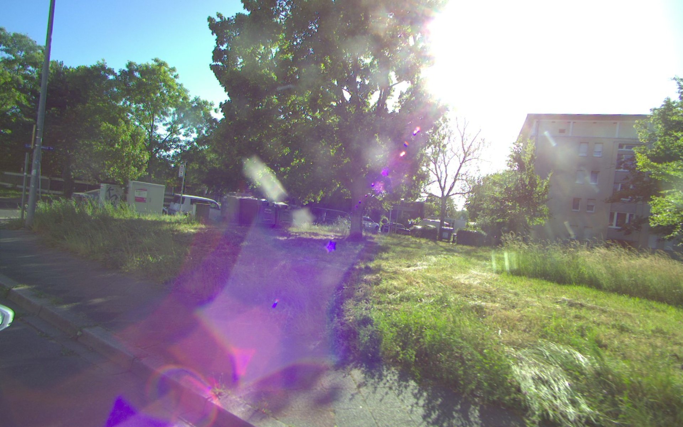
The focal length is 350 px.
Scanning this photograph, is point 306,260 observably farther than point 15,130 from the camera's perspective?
No

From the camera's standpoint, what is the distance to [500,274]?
34.1 feet

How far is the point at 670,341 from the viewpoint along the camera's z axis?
481cm

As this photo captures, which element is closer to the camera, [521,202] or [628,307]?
[628,307]

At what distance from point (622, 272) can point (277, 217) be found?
642 inches

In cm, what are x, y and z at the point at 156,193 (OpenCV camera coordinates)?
(-840, -127, 1579)

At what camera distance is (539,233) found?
3584 centimetres

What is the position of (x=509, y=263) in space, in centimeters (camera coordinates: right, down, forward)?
(504, 118, 1061)

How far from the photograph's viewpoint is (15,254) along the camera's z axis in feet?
22.3

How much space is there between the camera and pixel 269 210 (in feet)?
66.8

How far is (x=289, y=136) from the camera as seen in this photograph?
42.4ft

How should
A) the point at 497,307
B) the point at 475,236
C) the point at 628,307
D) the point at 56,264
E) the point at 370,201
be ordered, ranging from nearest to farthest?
the point at 497,307, the point at 56,264, the point at 628,307, the point at 475,236, the point at 370,201

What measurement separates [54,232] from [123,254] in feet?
6.39

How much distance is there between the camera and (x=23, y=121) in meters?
24.0

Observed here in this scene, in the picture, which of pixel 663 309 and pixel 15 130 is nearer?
pixel 663 309

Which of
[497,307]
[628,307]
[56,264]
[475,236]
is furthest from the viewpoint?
[475,236]

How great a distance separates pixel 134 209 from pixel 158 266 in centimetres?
1067

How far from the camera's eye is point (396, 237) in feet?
93.4

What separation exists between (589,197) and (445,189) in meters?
14.2

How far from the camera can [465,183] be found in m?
36.5

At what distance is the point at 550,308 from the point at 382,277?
2908 millimetres

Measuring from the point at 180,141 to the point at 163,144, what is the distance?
1.53 m

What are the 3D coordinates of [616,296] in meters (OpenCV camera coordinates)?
(6.66, 1.71, 8.56)
